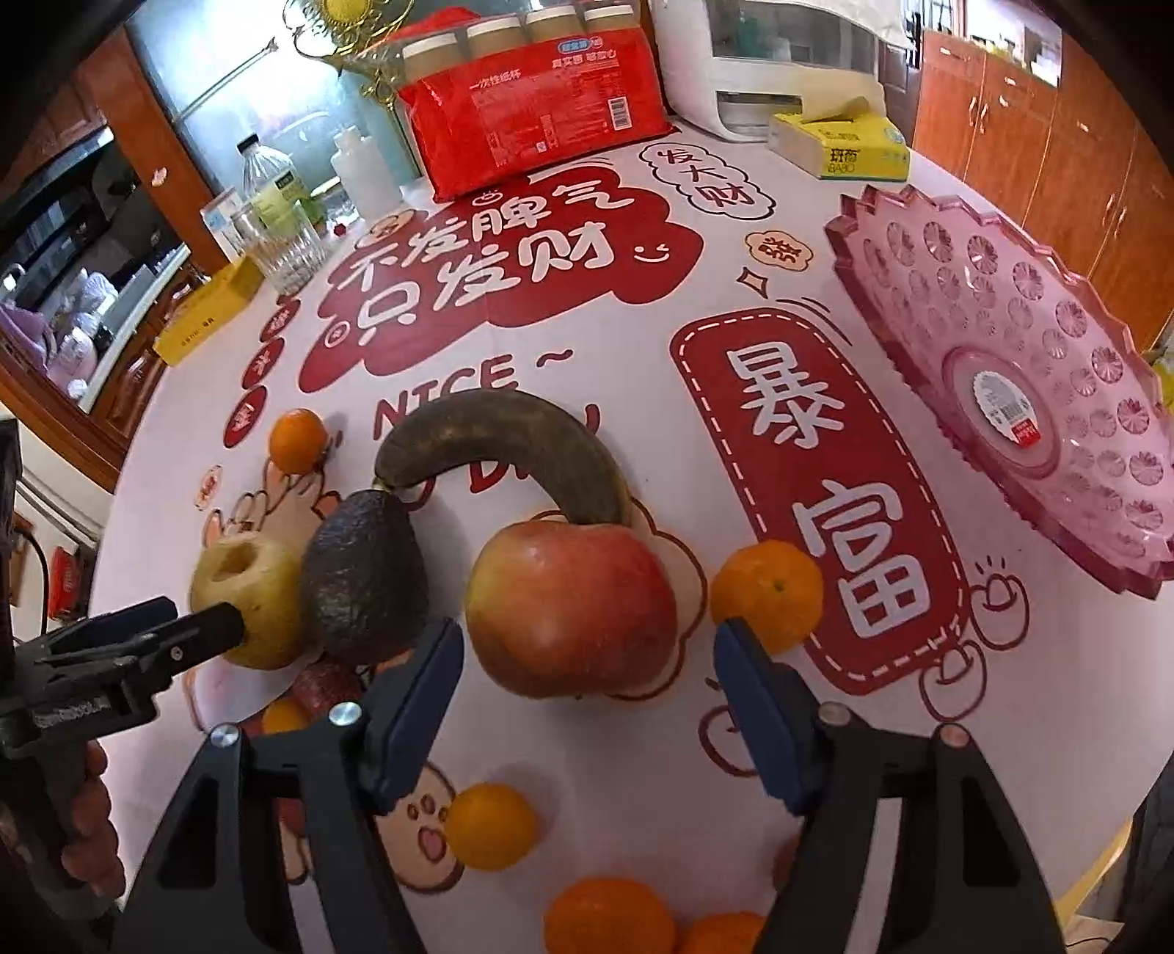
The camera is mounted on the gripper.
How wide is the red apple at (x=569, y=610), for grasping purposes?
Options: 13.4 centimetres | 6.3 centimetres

6.3 centimetres

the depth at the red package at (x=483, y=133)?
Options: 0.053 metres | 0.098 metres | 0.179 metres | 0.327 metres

0.327 metres

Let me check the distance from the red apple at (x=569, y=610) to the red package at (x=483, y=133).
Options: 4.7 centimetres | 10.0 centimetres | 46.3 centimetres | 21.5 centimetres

46.3 centimetres

